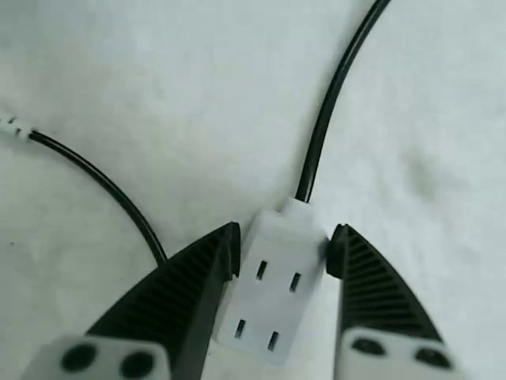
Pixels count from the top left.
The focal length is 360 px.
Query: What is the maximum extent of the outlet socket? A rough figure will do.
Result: Approximately 6 cm
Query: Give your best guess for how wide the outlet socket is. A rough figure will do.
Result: Approximately 3 cm
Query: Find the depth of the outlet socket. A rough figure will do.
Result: Approximately 13 cm
